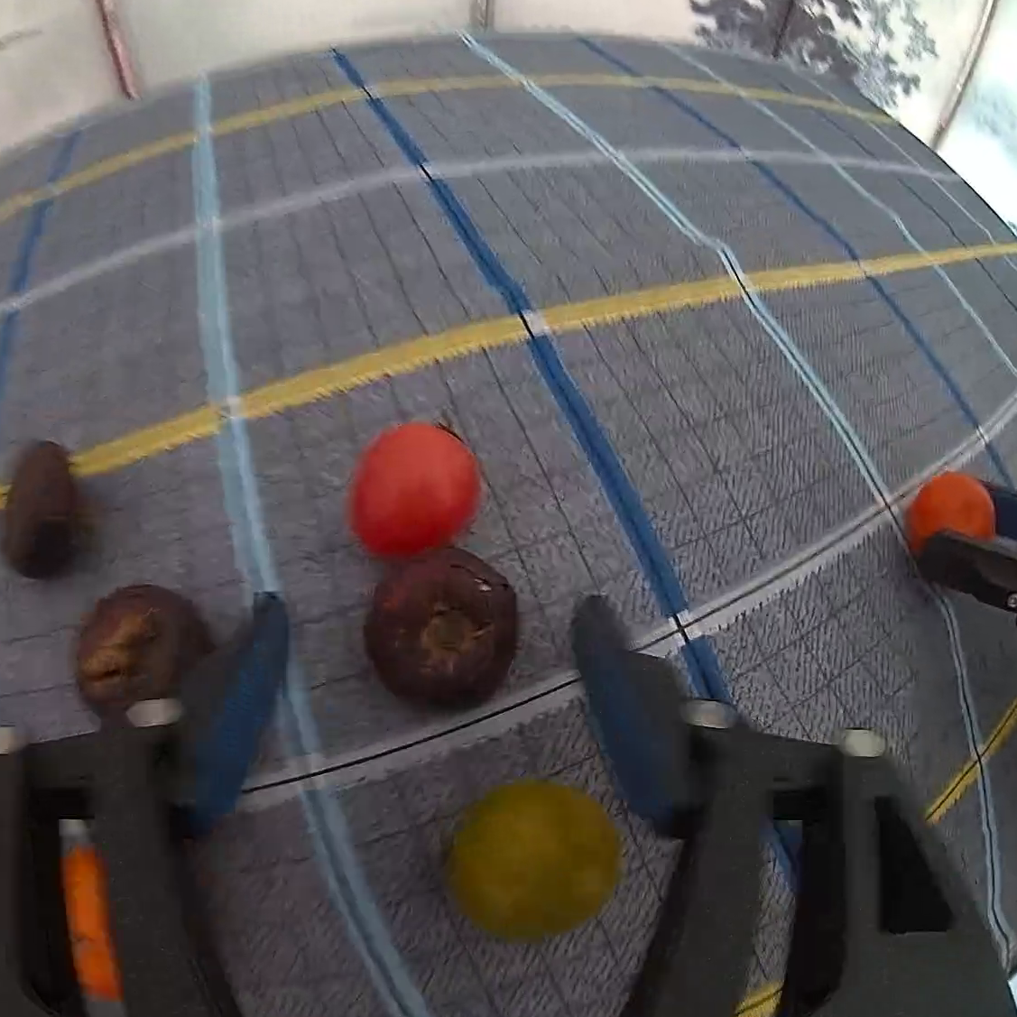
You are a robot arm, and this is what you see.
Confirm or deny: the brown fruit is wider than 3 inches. nope
